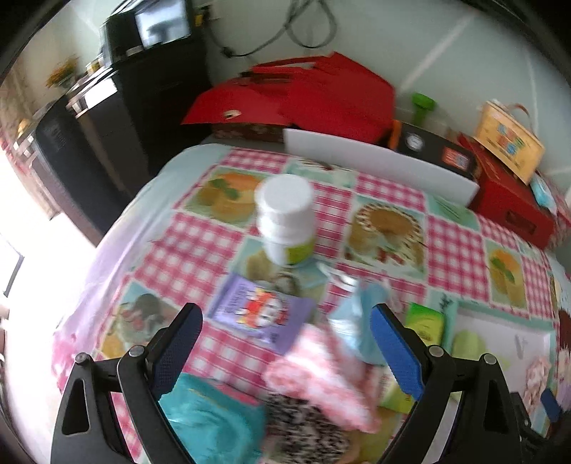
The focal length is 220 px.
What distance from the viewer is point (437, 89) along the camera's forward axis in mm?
377

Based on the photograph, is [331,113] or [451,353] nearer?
[451,353]

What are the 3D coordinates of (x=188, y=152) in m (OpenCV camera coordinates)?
(-0.206, -0.200, 0.410)

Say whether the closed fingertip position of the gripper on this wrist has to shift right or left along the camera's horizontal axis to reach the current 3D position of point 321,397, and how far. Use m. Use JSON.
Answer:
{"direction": "right", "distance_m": 0.029}

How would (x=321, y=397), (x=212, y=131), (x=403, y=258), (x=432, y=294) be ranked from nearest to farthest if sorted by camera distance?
(x=321, y=397)
(x=432, y=294)
(x=403, y=258)
(x=212, y=131)

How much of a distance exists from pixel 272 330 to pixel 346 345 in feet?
0.222

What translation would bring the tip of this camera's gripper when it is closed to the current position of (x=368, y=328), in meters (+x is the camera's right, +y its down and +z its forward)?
(0.072, 0.036, 0.039)

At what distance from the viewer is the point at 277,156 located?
1.230ft

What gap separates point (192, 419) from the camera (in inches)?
3.90

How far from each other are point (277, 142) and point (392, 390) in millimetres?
591

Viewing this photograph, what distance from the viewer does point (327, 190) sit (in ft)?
1.059

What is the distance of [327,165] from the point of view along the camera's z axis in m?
0.357

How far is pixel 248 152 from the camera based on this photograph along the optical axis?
0.390m

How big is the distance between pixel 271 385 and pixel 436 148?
433mm

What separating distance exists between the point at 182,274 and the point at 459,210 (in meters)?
0.448

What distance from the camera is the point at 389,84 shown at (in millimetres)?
412

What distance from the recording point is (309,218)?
7.77 inches

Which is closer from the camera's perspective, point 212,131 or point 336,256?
point 336,256

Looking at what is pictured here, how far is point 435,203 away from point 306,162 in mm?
237

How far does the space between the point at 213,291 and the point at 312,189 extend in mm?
159

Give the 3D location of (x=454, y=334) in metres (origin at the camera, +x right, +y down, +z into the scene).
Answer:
(0.201, 0.106, 0.186)

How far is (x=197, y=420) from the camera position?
99 mm

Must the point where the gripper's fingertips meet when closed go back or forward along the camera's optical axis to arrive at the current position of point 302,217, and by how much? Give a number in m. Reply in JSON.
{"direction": "forward", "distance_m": 0.056}

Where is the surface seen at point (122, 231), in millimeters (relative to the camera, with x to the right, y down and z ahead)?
(-273, -24, 296)

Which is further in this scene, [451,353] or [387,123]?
[387,123]

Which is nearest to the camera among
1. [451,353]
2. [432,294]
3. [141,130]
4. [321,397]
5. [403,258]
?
[321,397]

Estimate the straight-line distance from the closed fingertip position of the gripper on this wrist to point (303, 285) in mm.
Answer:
118
